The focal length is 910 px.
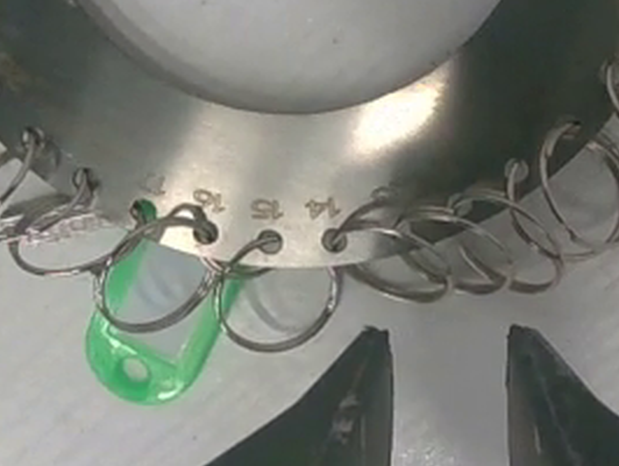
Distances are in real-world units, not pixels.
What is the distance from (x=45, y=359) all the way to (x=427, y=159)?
0.277ft

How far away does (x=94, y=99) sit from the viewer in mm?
173

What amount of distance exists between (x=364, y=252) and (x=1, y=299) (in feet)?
0.23

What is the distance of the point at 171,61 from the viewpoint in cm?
16.8

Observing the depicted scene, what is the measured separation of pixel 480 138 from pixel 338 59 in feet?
0.09

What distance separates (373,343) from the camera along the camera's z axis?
13.7 cm

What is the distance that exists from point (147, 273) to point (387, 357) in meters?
0.06

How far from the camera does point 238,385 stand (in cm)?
17.9

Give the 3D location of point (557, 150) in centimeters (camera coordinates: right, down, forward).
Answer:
(4.4, -1.5, 15.7)

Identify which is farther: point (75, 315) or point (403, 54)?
point (75, 315)

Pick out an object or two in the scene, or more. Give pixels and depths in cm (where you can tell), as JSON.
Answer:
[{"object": "green tag", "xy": [154, 350], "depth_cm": 18.0}, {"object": "keyring", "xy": [478, 140]}]

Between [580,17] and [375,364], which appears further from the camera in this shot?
[580,17]

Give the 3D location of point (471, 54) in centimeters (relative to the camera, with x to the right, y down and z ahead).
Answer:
(2.8, -3.1, 15.7)

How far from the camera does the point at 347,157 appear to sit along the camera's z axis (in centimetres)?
16.6

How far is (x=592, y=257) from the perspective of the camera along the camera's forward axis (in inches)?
6.31

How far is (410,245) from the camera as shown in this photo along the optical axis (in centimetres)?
16.6

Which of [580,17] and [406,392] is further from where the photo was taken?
[406,392]

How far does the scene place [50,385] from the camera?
187mm
